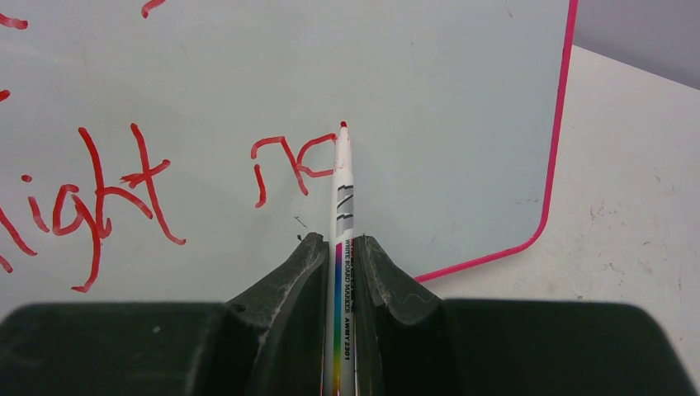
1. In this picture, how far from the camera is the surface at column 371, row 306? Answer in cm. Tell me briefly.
7.6 cm from the camera.
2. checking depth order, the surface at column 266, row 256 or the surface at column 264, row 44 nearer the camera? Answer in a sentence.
The surface at column 264, row 44 is in front.
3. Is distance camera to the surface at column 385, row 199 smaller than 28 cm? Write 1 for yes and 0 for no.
1
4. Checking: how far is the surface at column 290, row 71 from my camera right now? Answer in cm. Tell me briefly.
17.7 cm or so.
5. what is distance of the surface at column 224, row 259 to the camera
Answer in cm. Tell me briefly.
About 20.6 cm from the camera.
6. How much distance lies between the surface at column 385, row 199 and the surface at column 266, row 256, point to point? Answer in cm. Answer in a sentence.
The distance is about 8.0 cm.
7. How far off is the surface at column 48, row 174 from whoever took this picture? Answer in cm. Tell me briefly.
Around 16.4 cm.
